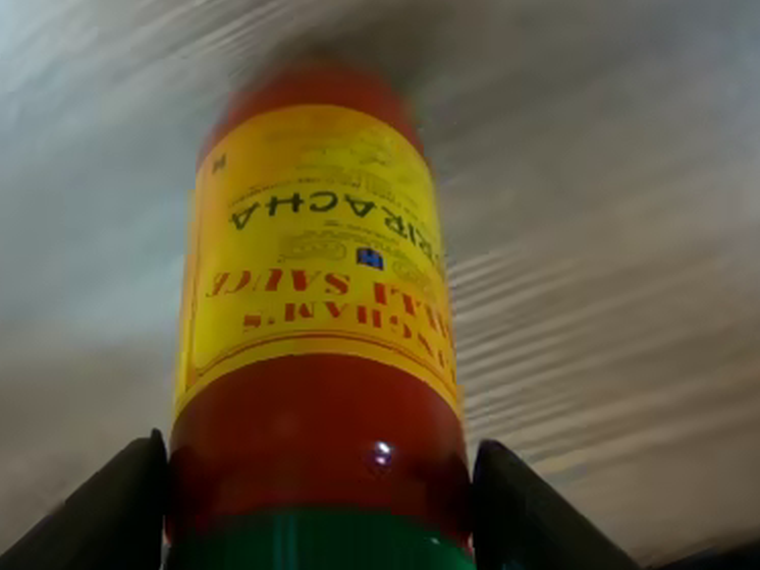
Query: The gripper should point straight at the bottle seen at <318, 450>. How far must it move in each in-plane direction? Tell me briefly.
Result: Move 0.0 cm right and 0.9 cm up.
